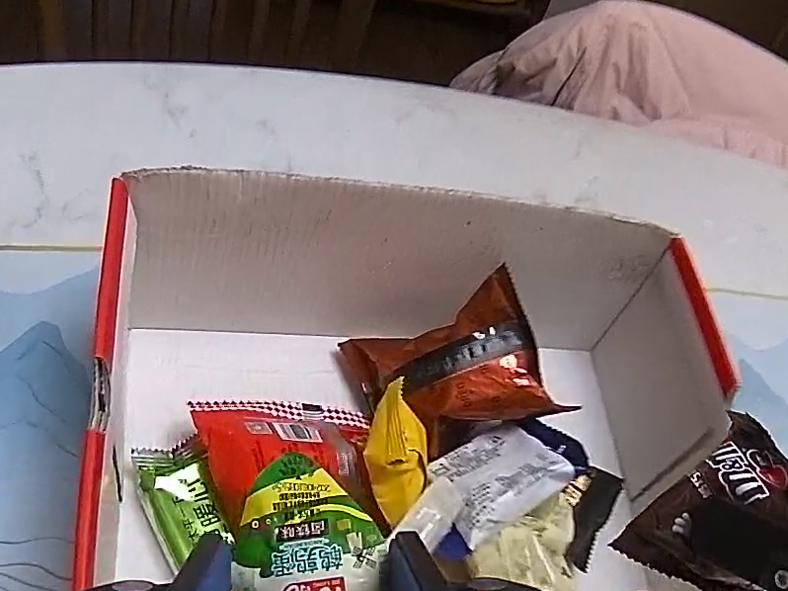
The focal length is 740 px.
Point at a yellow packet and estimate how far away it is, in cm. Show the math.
Position in the image: (396, 454)
Edges: (362, 453), (428, 453)
Apparent span = 428 - 362 = 66 px
Real span ≈ 2.7 cm
Depth = focal length · real span / apparent span = 740 · 2.7 / 66 = 30.3 cm
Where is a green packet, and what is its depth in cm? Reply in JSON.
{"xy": [182, 507], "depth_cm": 31.6}
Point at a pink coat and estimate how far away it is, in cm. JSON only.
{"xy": [661, 73], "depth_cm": 72.1}
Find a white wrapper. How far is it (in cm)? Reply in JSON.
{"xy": [500, 488], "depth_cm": 31.4}
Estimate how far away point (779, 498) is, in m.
0.179
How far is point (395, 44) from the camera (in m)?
1.865
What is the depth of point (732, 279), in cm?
50.8
